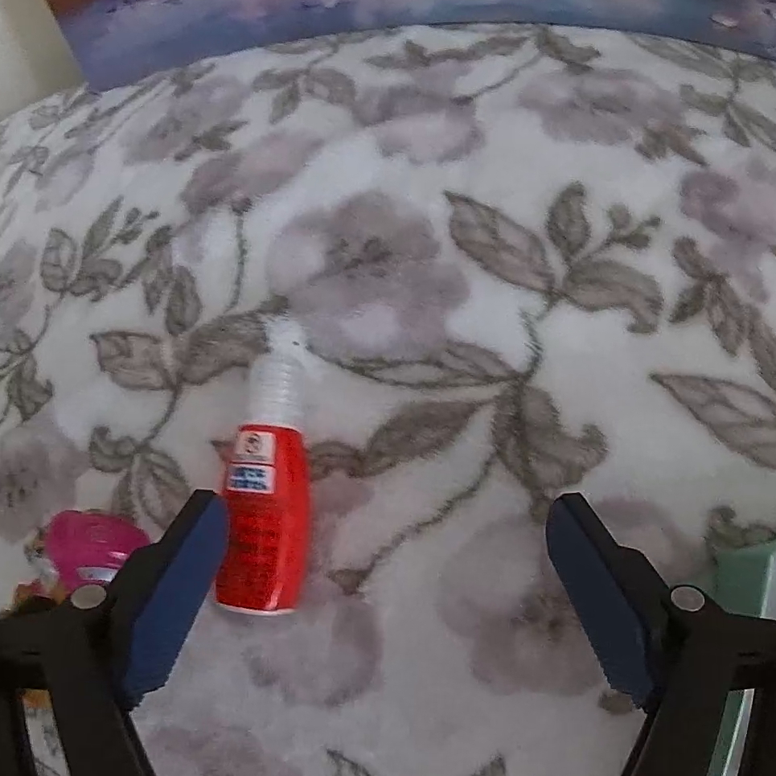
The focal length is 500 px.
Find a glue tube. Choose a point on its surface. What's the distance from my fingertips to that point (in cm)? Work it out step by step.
Where the fingertips would meet: at (386, 497), depth ≈ 12.9 cm
Glue tube: at (264, 482), depth ≈ 12.8 cm
Ahead = object depth - fingertip depth = 12.8 - 12.9 = -0.1 cm
Right of the fingertips ≈ -3.3 cm
Down from the fingertips ≈ -0.4 cm
Total distance = √(ahead² + right² + down²) = √((-0.1)² + (-3.3)² + (-0.4)²) = 3.3 cm
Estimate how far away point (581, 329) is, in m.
0.14
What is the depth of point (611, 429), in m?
0.13
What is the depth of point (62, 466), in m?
0.16
